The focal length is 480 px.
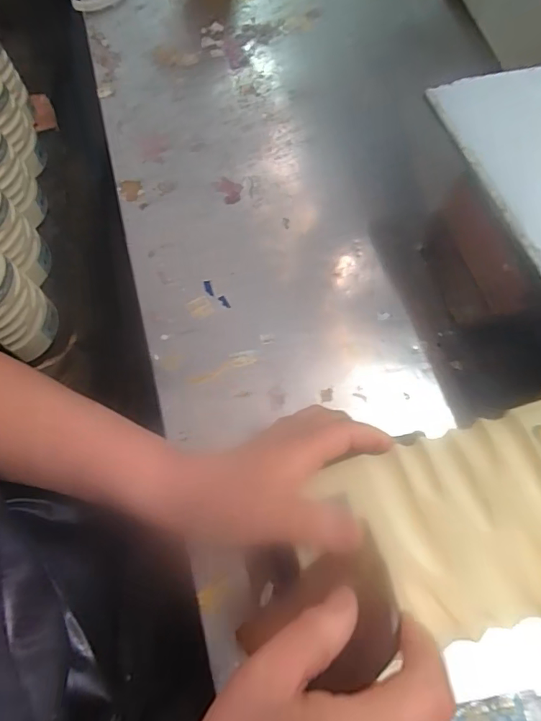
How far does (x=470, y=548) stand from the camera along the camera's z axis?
0.894ft

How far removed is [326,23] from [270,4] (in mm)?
84

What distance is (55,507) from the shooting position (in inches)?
14.72

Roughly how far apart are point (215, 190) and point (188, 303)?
5.70 inches

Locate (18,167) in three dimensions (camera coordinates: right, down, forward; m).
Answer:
(-0.392, -0.302, 0.681)

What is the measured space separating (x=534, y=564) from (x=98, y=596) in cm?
25.9

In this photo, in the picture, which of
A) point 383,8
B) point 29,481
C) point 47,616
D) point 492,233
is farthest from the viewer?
point 383,8

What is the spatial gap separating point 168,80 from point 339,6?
0.293 meters

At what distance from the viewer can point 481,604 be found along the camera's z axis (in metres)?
0.270

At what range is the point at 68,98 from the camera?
149.1 centimetres

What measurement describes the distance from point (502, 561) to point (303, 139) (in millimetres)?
470

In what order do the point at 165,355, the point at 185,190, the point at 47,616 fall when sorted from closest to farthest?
1. the point at 47,616
2. the point at 165,355
3. the point at 185,190

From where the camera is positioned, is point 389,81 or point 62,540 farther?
point 389,81

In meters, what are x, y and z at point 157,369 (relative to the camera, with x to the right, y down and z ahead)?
(-0.106, 0.005, 0.437)

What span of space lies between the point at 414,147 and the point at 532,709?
502 millimetres

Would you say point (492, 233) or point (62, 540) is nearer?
point (62, 540)

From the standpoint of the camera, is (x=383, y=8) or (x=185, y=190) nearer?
(x=185, y=190)

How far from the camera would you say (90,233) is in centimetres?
85.3

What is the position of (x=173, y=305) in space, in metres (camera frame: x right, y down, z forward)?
(-0.097, -0.056, 0.460)

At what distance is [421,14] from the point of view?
65.7 centimetres

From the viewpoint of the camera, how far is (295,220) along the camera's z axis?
0.511 metres

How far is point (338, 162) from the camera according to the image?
21.35 inches

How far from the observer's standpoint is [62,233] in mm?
787
